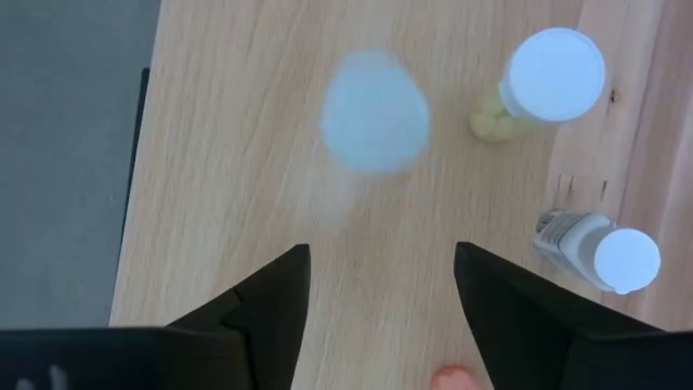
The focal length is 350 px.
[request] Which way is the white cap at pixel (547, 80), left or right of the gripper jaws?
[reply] right
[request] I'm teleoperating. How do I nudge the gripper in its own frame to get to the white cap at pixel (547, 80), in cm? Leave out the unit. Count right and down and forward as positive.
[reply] [4, -5, 1]
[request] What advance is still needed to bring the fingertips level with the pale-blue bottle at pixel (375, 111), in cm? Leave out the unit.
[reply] 7
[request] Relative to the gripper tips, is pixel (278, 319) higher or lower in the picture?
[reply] lower
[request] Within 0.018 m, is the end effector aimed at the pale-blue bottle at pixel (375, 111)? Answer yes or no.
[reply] no
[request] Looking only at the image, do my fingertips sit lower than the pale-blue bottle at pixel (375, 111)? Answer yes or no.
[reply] yes
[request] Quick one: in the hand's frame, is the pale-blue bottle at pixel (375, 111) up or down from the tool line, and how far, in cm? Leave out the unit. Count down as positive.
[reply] -4
